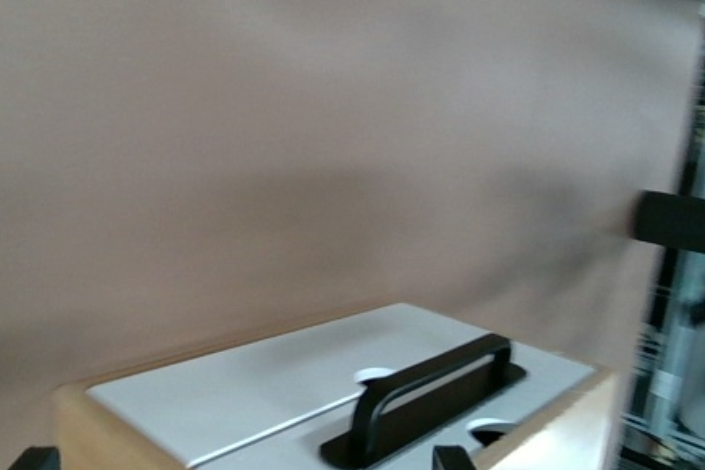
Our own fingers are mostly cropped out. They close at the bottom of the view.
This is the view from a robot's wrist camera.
What left-right shift would put the TCP in line with the handle @ (376, 435)? I need it in m.
right: 0.056m
Along the direction of approach, how far does the handle @ (376, 435) lie ahead of the tips? I need it in m.
0.151m
